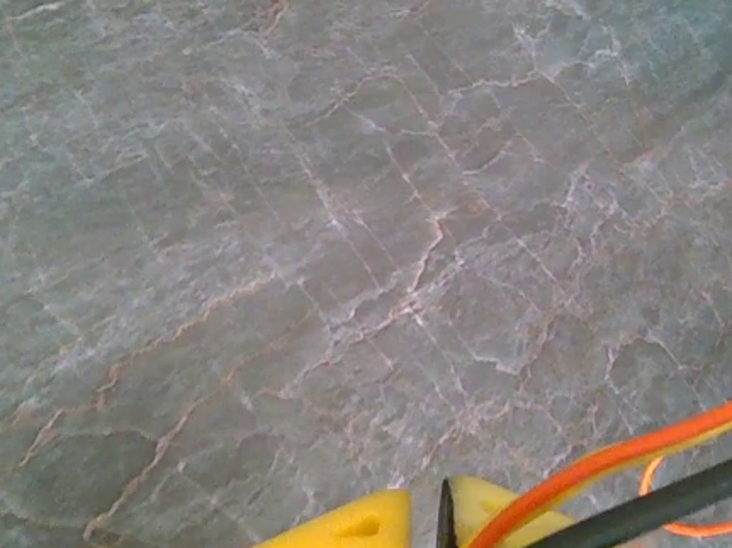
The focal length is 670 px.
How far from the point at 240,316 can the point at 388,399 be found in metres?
0.036

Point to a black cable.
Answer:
(702, 491)

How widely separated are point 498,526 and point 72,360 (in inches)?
3.33

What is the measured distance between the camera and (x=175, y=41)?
0.469ft

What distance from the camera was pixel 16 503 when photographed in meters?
0.116

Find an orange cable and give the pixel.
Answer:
(630, 450)

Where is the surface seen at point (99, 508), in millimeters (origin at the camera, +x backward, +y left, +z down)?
(-120, 46, 41)

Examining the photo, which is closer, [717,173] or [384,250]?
[384,250]

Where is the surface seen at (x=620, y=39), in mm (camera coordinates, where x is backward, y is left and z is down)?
(-196, -77, -71)

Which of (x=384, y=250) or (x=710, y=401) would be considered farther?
(x=710, y=401)

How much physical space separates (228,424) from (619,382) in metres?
0.100

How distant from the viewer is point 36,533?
4.57 inches

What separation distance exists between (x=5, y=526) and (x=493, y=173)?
4.93 inches

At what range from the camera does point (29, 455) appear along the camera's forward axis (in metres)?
0.118

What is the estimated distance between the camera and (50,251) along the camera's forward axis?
0.413 ft

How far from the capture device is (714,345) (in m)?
0.185

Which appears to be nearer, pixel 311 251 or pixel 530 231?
pixel 311 251

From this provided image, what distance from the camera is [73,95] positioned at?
0.133 metres

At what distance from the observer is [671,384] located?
17.6 cm
